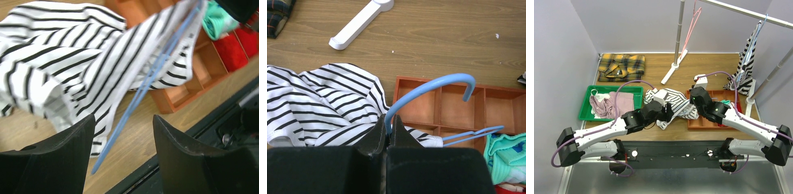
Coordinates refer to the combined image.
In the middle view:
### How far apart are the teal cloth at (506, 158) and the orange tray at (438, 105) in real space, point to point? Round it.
13cm.

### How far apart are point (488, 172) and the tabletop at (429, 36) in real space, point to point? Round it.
41cm.

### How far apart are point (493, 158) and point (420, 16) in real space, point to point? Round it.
37cm.

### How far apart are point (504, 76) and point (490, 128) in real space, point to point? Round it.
14cm.

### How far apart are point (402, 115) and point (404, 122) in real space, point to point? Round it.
5cm.

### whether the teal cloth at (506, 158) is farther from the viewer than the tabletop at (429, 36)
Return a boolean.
False

